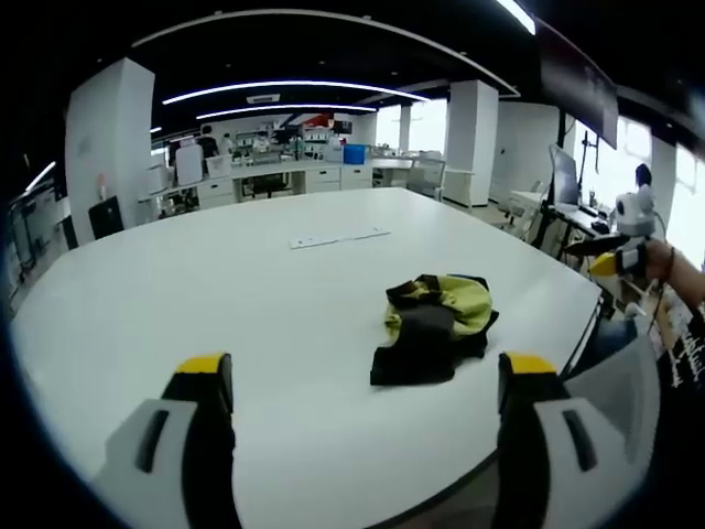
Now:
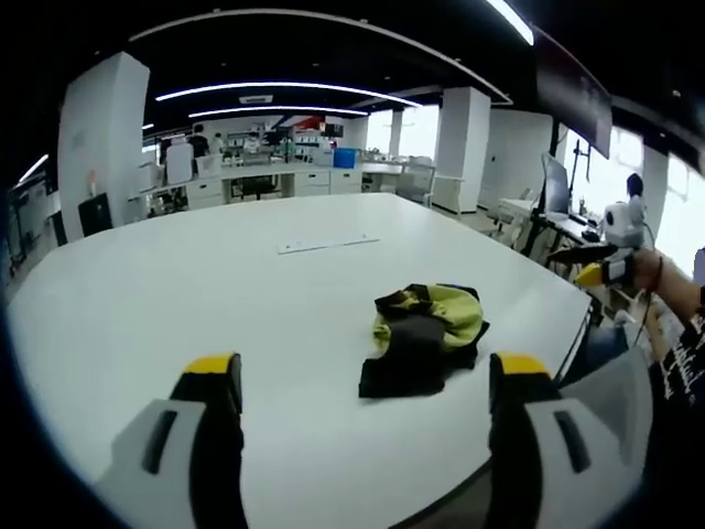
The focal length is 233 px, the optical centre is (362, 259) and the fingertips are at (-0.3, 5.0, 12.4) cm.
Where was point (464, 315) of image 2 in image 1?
[473, 304]
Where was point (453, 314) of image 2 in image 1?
[462, 303]
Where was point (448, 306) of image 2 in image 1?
[458, 296]
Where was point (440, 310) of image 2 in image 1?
[449, 299]
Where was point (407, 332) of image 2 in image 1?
[418, 321]
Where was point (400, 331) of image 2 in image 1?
[410, 320]
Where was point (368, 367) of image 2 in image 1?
[379, 355]
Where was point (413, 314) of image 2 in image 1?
[423, 304]
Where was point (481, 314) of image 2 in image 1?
[491, 303]
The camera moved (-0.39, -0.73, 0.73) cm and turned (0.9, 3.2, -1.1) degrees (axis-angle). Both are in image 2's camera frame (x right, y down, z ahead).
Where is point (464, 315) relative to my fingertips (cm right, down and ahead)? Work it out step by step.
Same point in image 1: (473, 304)
Lens distortion: small
With the camera's turn undone = (473, 304) rotated by (-0.9, -3.2, 1.1) degrees = (457, 309)
Shift in x = 457 − 464 = -7 px, too small to triangulate
Depth ≈ 29.8 cm
Right of the camera ≈ 14.3 cm
Down from the camera ≈ 7.9 cm
Offset = (right, down, depth) − fingertips = (14.3, 7.9, 29.8) − (-0.3, 5.0, 12.4) = (14.6, 2.9, 17.4) cm
Would closing now pinch that exact spot? no
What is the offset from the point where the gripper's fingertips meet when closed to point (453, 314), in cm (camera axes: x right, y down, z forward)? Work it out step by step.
Same point in image 1: (462, 303)
Lens distortion: small
With the camera's turn undone = (462, 303) rotated by (-0.9, -3.2, 1.1) degrees = (446, 308)
Shift in x = 446 − 453 = -7 px, too small to triangulate
Depth ≈ 30.6 cm
Right of the camera ≈ 12.9 cm
Down from the camera ≈ 7.8 cm
Offset = (right, down, depth) − fingertips = (12.9, 7.8, 30.6) − (-0.3, 5.0, 12.4) = (13.2, 2.8, 18.2) cm
Would closing now pinch that exact spot? no
